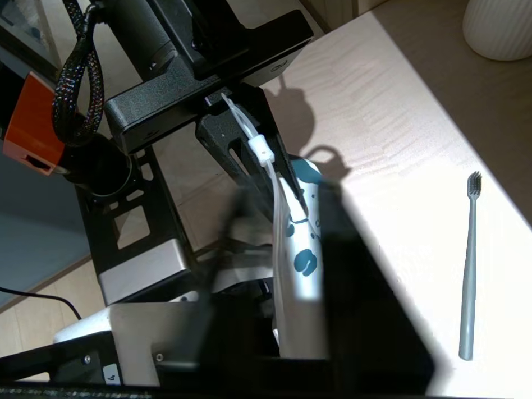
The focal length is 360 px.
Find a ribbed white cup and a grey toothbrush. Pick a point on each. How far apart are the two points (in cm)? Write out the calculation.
Ribbed white cup: pixel (512, 23), depth ≈ 34.9 cm
Grey toothbrush: pixel (468, 264), depth ≈ 34.5 cm
Offset across the image ≈ 23.6 cm
Depth offset = 34.9 − 34.5 = 0.4 cm
Total distance = √(offset across the image² + depth offset²) = √(23.6² + 0.4²) = 23.6 cm
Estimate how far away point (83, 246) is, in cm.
130.0
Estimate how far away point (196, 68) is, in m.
0.157
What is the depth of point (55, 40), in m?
1.780
